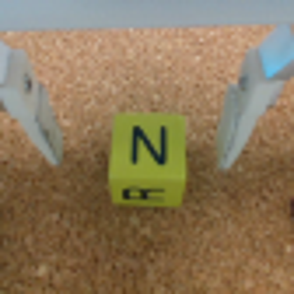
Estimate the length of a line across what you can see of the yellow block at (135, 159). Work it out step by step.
Physical size ≈ 3.3 cm
Endpoints: (110, 159), (183, 159)
Size in the image = 183 − 110 = 73 px
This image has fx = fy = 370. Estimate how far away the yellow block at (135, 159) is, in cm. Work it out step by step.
Depth = focal length × physical size ÷ size in the image = 370 × 3.3 ÷ 73 = 16.7 cm
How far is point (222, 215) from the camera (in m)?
0.187
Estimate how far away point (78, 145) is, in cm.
20.6
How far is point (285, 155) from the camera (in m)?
0.205
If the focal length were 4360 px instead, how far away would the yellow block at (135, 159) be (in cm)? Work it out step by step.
Depth = focal length × physical size ÷ size in the image = 4360 × 3.3 ÷ 73 = 197.1 cm
